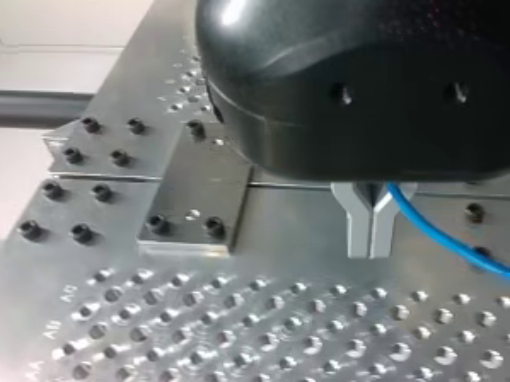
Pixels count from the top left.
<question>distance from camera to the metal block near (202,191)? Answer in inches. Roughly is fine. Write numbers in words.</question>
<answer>Twelve inches.</answer>
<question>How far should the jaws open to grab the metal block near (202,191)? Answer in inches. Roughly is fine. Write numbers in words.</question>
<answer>Two inches.</answer>
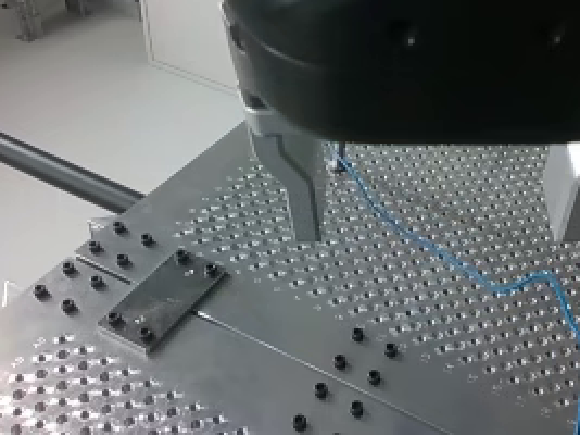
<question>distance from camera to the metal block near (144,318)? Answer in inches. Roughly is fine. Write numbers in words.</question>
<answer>Twenty inches.</answer>
